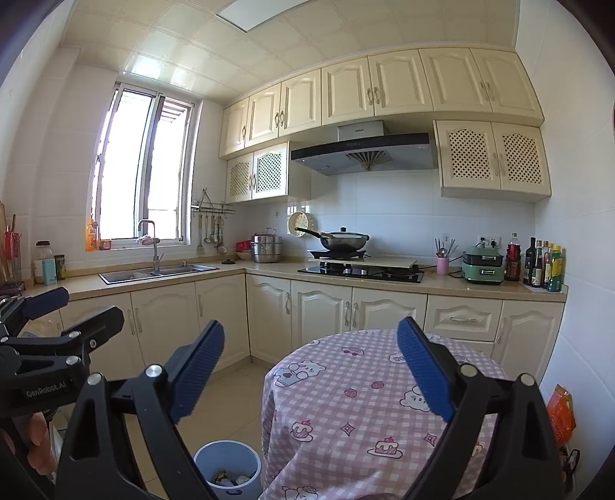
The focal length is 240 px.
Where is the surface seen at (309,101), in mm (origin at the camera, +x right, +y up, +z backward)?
(-2, 1146, -1475)

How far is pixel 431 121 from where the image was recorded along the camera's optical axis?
3.874ft

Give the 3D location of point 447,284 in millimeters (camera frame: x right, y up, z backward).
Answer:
(723, -143, -1095)

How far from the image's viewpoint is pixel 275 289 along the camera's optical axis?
61.16 inches

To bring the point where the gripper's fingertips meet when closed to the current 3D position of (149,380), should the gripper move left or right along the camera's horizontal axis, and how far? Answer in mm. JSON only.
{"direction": "left", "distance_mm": 62}

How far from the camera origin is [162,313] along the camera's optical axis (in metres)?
1.120

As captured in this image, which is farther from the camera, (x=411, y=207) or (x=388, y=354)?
(x=411, y=207)

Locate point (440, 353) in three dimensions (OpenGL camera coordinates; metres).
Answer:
(0.057, -0.042, -0.086)

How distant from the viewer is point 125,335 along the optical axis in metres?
0.908

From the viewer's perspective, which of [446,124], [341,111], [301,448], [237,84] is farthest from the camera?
[237,84]

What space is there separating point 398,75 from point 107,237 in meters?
2.359

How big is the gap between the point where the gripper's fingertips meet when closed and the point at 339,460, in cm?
29.7

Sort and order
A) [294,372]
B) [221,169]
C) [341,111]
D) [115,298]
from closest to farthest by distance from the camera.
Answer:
[294,372]
[115,298]
[341,111]
[221,169]

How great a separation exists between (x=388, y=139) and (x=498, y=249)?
106.5 centimetres

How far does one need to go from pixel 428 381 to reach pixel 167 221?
222.9 cm

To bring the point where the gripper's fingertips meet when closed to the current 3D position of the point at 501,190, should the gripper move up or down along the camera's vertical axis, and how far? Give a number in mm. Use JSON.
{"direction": "up", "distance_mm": 427}

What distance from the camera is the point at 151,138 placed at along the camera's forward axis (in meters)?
1.485

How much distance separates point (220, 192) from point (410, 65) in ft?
6.372

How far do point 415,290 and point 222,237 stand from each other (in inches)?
69.57

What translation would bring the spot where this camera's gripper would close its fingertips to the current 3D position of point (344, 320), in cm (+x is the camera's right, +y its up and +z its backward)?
(19.6, -32.5, -117.8)

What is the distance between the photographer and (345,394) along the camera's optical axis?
1.405 ft

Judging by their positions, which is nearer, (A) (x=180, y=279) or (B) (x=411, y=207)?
(A) (x=180, y=279)

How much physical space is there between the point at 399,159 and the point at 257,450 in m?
1.884

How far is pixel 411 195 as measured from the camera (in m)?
1.590

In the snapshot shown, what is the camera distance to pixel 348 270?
1384 millimetres

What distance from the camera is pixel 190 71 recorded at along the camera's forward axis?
1300 mm

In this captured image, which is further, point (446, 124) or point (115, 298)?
point (446, 124)
